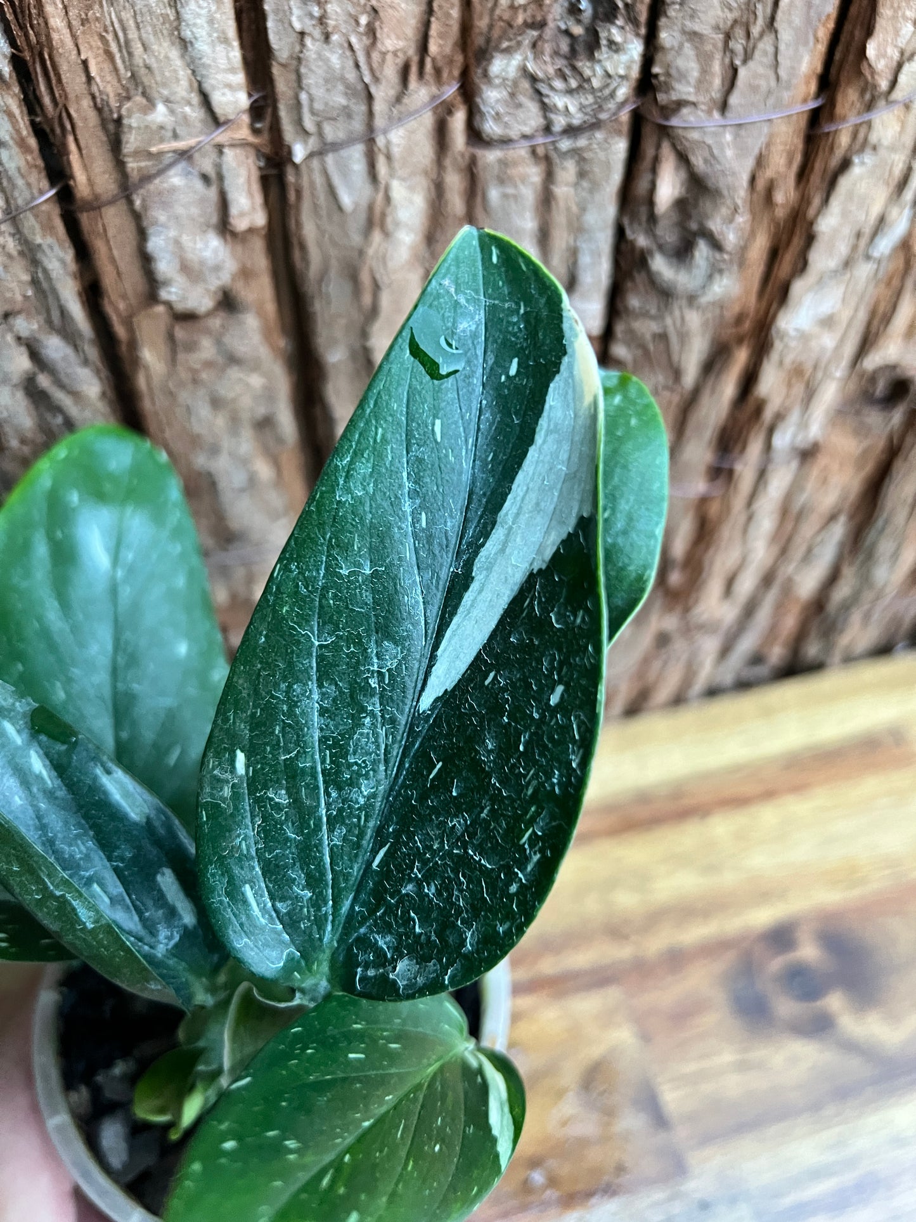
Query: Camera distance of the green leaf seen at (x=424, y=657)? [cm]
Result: 20.0 cm
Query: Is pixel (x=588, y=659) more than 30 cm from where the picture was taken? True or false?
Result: False
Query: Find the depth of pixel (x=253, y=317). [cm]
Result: 29.5 cm
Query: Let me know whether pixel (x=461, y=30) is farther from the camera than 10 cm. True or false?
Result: True
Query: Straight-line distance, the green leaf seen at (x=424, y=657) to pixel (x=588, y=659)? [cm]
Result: 3.4 cm
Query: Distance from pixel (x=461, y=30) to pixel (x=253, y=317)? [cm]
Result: 7.7 cm
